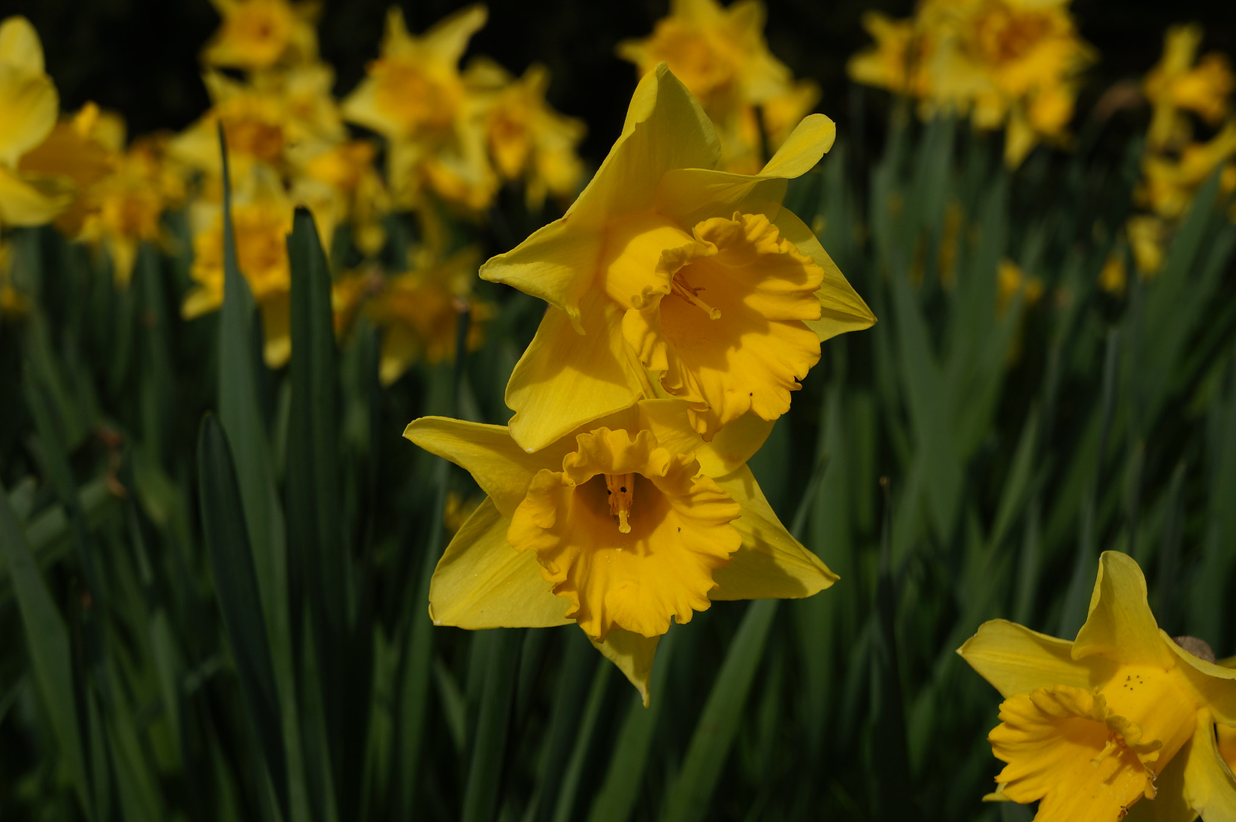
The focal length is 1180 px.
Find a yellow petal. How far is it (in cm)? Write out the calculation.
Location: (571, 375)
Endpoints: (518, 443), (621, 313)
Apparent size = √((621 - 518)² + (443 - 313)²) = 166 px
Physical size ≈ 3.6 cm
Depth = focal length × physical size / apparent size = 1180 × 3.6 / 166 = 25.6 cm
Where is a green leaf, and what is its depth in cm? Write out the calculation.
Location: (239, 596)
Endpoints: (205, 418), (283, 811)
Apparent size = √((283 - 205)² + (811 - 418)²) = 401 px
Physical size ≈ 10.0 cm
Depth = focal length × physical size / apparent size = 1180 × 10.0 / 401 = 29.4 cm
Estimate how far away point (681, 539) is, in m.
0.268
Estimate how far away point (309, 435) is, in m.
0.308
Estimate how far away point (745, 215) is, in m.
0.258
